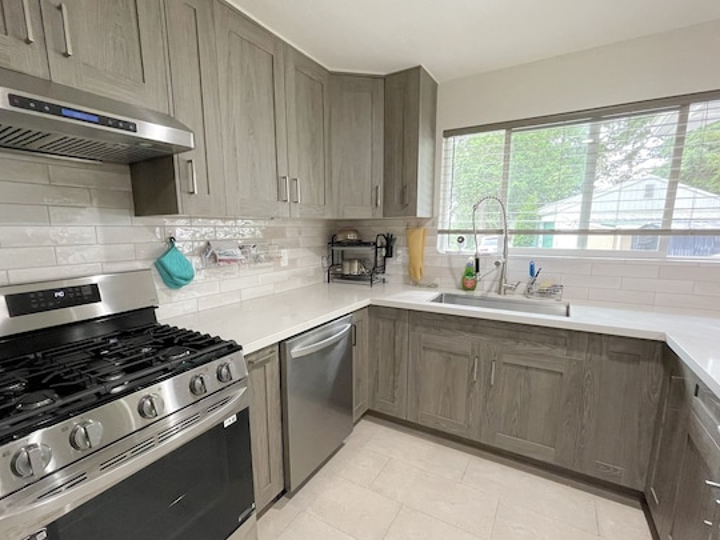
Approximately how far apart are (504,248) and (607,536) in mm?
1522

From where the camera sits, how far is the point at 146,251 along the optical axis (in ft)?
5.12

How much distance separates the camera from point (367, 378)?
2.28 m

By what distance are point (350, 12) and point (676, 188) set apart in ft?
6.26

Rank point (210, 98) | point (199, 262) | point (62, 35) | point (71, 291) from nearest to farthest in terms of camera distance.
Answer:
point (62, 35), point (71, 291), point (210, 98), point (199, 262)

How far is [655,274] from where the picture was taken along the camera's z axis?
204 centimetres

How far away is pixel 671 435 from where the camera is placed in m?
1.46

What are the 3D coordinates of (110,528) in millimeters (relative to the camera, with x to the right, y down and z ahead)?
(-664, 686, 867)

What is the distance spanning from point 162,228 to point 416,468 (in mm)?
1811

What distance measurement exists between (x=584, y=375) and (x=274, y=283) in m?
1.77

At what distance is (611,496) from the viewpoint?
5.82 feet

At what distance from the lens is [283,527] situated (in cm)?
151

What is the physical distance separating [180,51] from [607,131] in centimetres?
225

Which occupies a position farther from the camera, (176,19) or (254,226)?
(254,226)

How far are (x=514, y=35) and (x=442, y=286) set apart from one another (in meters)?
1.49

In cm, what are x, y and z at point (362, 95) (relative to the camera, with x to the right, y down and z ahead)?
(0, -112, 238)

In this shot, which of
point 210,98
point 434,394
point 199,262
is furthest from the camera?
point 434,394

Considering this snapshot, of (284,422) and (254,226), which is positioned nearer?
(284,422)

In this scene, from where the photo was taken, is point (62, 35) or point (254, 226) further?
point (254, 226)

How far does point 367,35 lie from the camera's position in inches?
76.2

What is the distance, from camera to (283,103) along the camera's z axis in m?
1.95

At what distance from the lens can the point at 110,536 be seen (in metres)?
0.87

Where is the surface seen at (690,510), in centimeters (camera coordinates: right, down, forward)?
(107, 79, 120)
